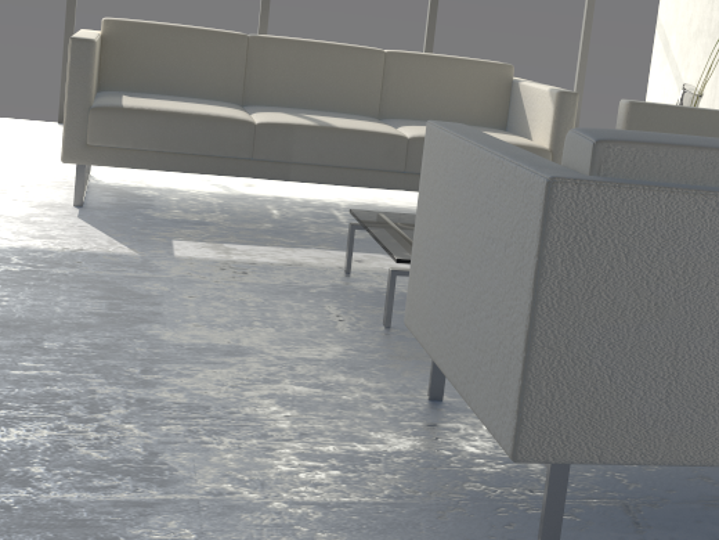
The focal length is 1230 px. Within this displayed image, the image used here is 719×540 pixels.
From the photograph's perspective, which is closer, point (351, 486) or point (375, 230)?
point (351, 486)

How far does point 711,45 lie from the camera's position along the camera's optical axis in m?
5.60

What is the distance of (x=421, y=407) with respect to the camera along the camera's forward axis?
258 cm

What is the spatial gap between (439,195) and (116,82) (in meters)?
2.85

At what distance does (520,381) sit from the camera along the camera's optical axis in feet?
6.00

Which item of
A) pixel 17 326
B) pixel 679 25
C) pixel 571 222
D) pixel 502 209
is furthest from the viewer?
pixel 679 25

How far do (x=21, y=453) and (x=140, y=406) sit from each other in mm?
325

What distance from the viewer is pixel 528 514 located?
207 cm

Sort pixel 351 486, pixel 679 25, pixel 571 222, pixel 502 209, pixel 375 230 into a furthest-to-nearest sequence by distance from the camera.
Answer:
pixel 679 25 → pixel 375 230 → pixel 351 486 → pixel 502 209 → pixel 571 222

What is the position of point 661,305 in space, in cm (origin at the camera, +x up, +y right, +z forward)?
(-5, 46, 183)

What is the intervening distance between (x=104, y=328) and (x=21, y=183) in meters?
2.04

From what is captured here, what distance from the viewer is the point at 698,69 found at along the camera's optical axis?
225 inches

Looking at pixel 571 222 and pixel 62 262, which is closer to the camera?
pixel 571 222

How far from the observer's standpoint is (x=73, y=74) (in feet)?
14.2

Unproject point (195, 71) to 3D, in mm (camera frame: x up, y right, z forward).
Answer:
(798, -653, 4972)

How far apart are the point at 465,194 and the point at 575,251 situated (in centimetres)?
44

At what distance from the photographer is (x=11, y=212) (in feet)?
13.8

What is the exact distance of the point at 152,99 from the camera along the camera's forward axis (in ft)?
15.3

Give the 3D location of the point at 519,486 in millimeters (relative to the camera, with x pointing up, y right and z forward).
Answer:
(-385, 285, 2190)

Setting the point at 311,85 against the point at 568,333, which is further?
the point at 311,85

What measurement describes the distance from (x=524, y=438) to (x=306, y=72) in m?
3.41

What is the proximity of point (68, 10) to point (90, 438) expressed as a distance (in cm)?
490

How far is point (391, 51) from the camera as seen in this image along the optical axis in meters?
5.11
